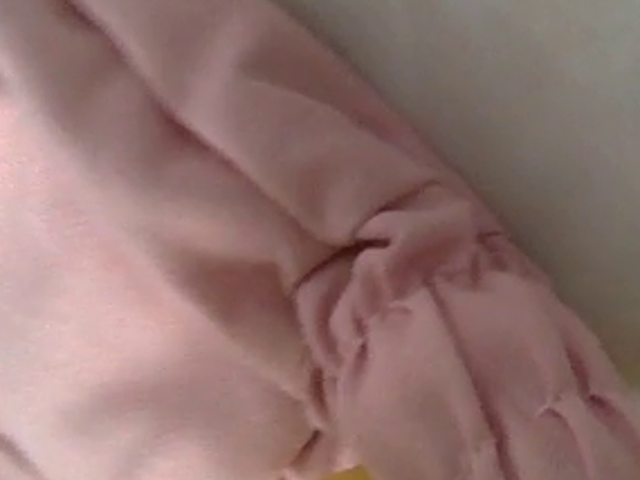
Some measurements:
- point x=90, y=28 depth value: 11.0 centimeters
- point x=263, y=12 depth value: 10.1 centimeters
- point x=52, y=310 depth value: 12.5 centimeters
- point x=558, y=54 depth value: 8.3 centimeters
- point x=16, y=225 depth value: 12.4 centimeters
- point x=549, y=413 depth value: 7.5 centimeters
